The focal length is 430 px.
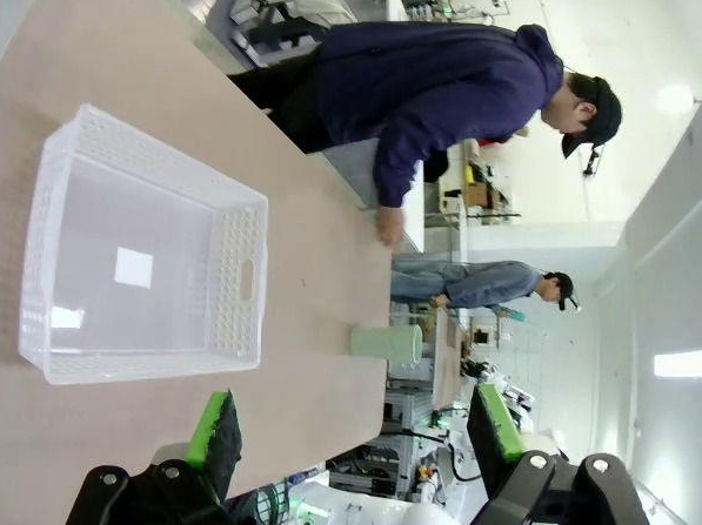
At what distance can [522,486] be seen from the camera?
3.22 inches

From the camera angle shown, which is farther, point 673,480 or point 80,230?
point 673,480

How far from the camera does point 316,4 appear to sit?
200.2 cm

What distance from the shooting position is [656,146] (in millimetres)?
3362

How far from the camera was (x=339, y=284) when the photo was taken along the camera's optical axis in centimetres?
121.6

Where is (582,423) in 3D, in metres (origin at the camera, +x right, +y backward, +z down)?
(2.818, -4.384, 1.923)

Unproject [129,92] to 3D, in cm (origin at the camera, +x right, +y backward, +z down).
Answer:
(-27.0, -44.7, -21.2)

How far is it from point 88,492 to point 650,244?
461.4 centimetres

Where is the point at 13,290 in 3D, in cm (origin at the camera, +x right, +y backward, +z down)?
(-29.9, -29.4, 2.4)

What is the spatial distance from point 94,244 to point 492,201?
3.898m

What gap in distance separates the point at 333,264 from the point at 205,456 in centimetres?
107.9

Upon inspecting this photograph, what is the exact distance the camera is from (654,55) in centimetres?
321.6

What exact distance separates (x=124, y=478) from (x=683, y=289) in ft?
13.357

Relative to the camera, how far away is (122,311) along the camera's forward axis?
433mm

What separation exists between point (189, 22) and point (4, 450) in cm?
188.8

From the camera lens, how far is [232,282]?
1.865 ft

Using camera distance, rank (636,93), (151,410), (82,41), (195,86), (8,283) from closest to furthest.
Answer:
(8,283) < (82,41) < (151,410) < (195,86) < (636,93)

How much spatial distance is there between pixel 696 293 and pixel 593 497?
383.5 cm

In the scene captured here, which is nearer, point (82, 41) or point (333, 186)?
point (82, 41)

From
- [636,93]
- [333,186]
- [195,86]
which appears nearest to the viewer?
[195,86]

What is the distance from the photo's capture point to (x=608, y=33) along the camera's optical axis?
3.414 m

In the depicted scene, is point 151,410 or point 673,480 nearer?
point 151,410

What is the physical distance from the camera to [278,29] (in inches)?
79.90
